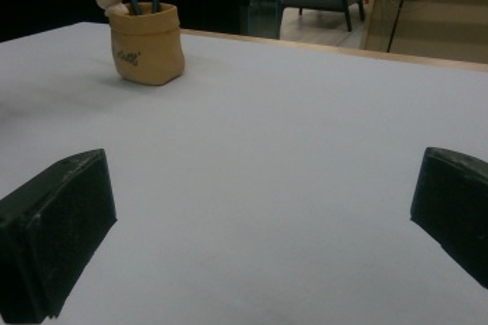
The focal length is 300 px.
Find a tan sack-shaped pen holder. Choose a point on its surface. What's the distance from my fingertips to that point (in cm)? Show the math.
Where the fingertips would meet: at (264, 184), depth ≈ 11.2 cm
Tan sack-shaped pen holder: at (149, 56), depth ≈ 33.2 cm
Ahead = object depth − fingertip depth = 33.2 − 11.2 = 22.0 cm
Right of the fingertips ≈ -11.0 cm
Down from the fingertips ≈ -12.8 cm
Distance = √(ahead² + right² + down²) = √(22.0² + (-11.0)² + (-12.8)²) = 27.7 cm
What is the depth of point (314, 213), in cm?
18.7
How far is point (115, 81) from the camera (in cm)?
37.2
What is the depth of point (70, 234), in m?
0.067
